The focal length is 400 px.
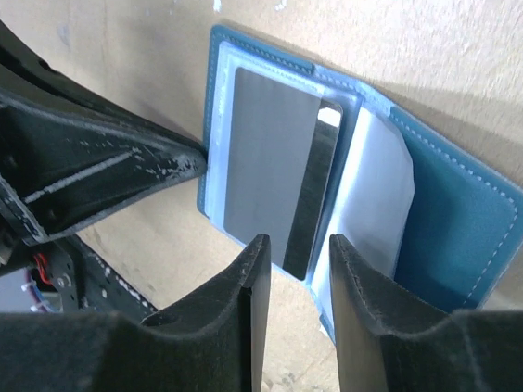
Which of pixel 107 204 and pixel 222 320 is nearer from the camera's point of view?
pixel 222 320

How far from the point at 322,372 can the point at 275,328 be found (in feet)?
0.117

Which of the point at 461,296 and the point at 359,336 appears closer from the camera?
the point at 359,336

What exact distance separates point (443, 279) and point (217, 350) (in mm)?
111

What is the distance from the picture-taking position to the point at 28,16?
12.19 inches

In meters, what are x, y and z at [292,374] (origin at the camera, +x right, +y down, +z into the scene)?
(0.018, 0.104, 0.234)

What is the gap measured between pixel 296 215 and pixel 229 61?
7.2cm

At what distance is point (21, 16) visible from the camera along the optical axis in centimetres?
31.7

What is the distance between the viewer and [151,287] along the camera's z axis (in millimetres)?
320

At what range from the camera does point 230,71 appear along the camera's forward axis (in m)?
0.176

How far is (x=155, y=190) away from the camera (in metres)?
0.204

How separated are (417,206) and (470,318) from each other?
4.63 inches

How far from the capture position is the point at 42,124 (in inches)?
6.95

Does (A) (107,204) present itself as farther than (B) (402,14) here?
Yes

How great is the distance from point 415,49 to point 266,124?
0.219 feet

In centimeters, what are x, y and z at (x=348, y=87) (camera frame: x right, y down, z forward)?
(3.3, -4.1, 14.9)

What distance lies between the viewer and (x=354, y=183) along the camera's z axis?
0.499ft

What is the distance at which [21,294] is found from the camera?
0.527m

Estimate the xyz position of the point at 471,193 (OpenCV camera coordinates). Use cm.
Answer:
(7.0, -0.1, 12.8)

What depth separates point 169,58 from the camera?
0.217 m

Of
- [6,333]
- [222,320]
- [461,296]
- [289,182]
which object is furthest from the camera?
[289,182]

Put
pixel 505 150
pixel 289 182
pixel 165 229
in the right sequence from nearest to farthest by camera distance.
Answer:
pixel 505 150 → pixel 289 182 → pixel 165 229

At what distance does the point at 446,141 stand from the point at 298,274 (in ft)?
0.295
